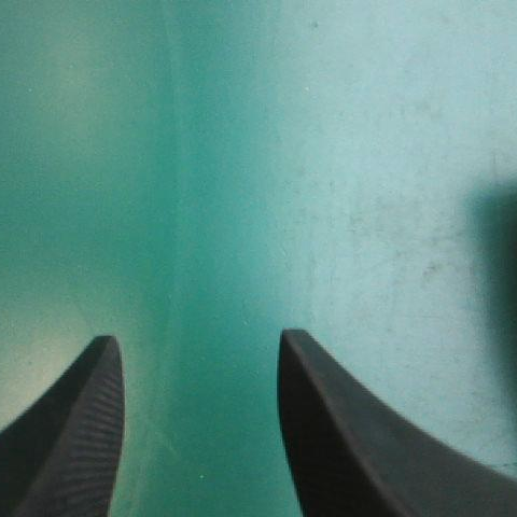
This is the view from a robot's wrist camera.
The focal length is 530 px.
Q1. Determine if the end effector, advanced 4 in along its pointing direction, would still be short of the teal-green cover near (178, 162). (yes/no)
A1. yes

